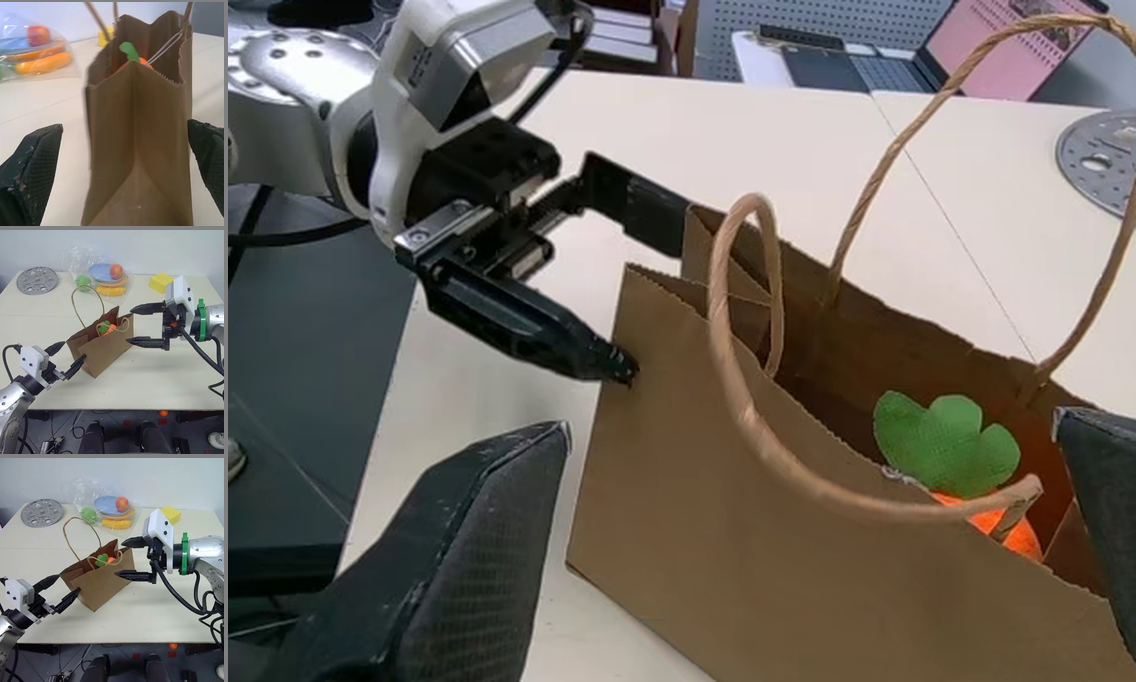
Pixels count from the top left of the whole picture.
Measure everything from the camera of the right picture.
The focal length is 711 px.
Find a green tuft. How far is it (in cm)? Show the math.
Position in the image: (948, 439)
Edges: (876, 441), (1018, 449)
Size in pixels = √((1018 - 876)² + (449 - 441)²) = 142 px
Physical size ≈ 5.1 cm
Depth = focal length · physical size / size in pixels = 711 · 5.1 / 142 = 25.5 cm
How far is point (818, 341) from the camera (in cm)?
29.4
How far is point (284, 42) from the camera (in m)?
0.28
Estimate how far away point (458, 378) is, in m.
0.39
